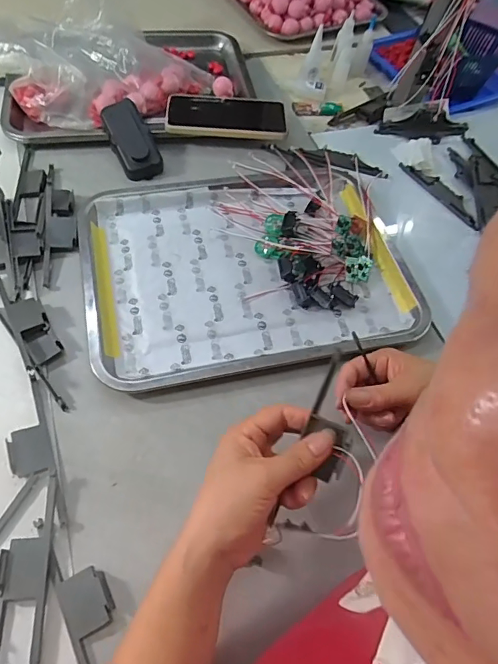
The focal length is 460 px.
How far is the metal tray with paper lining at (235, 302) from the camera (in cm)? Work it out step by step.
Edge pixels: (86, 344), (416, 283)
Real size ≈ 37.5 cm
Size in pixels = √((416 − 86)² + (344 − 283)²) = 336 px
Depth = focal length × real size / size in pixels = 460 × 37.5 / 336 = 51.3 cm
